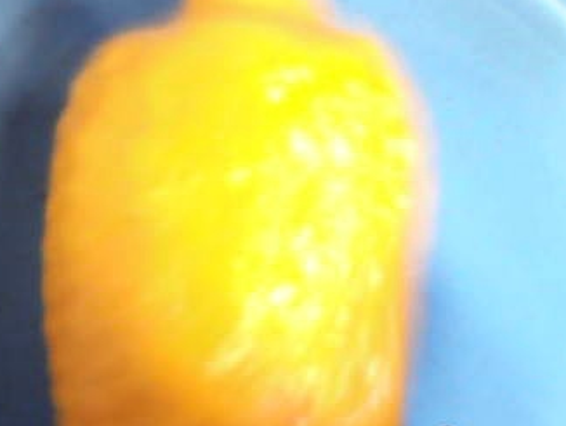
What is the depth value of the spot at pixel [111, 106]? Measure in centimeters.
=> 9.4 centimeters
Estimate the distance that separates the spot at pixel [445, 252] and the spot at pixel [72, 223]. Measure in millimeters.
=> 89 millimeters
